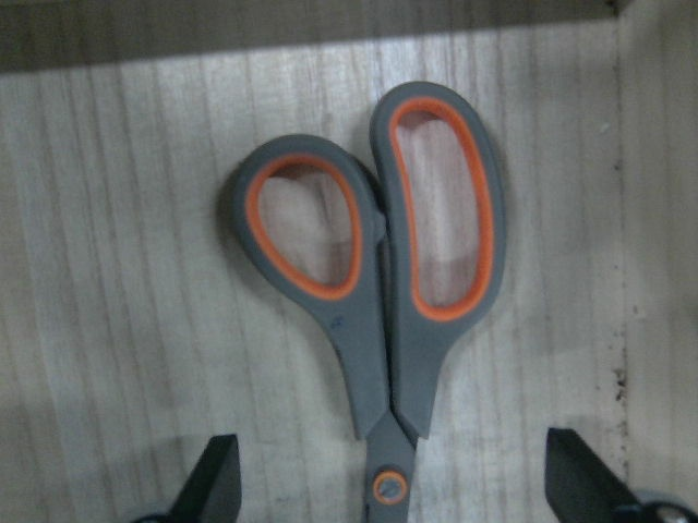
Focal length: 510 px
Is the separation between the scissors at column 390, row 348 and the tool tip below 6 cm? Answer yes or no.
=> yes
